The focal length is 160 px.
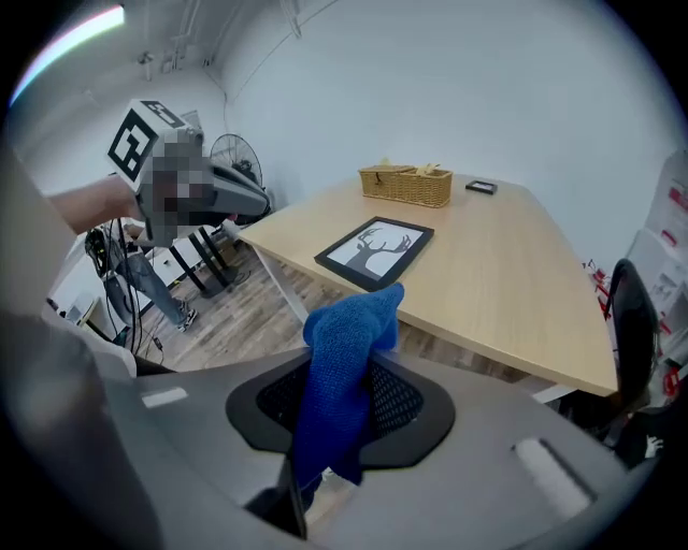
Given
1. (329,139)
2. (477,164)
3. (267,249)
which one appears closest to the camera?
(267,249)

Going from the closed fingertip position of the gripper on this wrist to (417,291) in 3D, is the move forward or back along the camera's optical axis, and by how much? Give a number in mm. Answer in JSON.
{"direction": "forward", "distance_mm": 106}

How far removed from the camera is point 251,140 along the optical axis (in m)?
1.744

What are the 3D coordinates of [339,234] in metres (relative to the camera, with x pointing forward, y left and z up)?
(0.385, 0.015, 0.085)

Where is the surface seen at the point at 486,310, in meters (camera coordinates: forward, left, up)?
(0.162, -0.176, -0.051)

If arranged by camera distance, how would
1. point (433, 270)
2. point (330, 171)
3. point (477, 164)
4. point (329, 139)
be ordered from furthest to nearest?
point (330, 171), point (329, 139), point (477, 164), point (433, 270)

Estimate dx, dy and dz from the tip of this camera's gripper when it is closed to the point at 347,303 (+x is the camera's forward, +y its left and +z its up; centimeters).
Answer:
(0.4, -0.9, 3.0)

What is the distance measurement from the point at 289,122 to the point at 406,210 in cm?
167.2

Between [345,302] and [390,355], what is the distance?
1.78 inches

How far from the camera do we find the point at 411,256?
263mm

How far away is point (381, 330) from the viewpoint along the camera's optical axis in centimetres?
11.1

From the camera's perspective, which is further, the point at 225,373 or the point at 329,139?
the point at 329,139

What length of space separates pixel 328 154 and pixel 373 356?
157.1cm

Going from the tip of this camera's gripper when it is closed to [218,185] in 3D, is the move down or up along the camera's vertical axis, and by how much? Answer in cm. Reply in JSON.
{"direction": "up", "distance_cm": 14.1}

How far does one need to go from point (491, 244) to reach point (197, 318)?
84.26 inches

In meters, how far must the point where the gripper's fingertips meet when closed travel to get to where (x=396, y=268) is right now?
0.176

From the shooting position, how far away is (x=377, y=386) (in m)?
0.077

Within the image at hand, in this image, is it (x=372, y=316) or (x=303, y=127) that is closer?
(x=372, y=316)

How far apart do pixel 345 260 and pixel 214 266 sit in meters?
1.809

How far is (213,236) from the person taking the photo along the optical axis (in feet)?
6.558

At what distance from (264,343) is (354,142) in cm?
159.2

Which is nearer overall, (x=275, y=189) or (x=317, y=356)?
(x=317, y=356)

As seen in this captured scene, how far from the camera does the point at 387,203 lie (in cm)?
50.0

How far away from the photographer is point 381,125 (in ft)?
2.759

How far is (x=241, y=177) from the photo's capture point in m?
0.177

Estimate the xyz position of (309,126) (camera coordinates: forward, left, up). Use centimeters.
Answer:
(114.8, 32.2, 127.8)

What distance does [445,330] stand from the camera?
0.163 m
